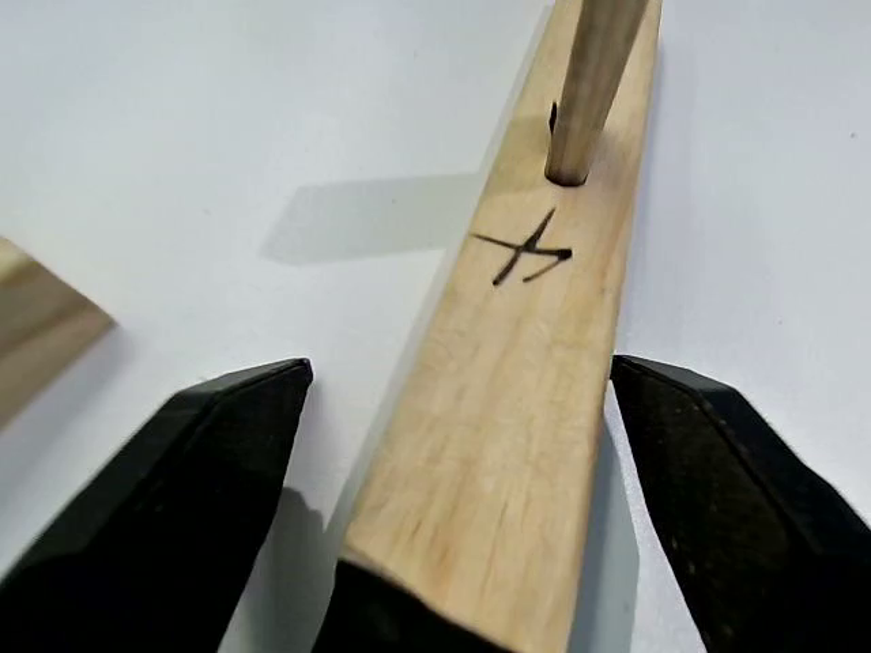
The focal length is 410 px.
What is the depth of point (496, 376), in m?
0.09
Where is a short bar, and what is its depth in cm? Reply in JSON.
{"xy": [599, 82], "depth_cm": 8.6}
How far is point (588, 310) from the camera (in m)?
0.09
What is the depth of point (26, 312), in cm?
8.4
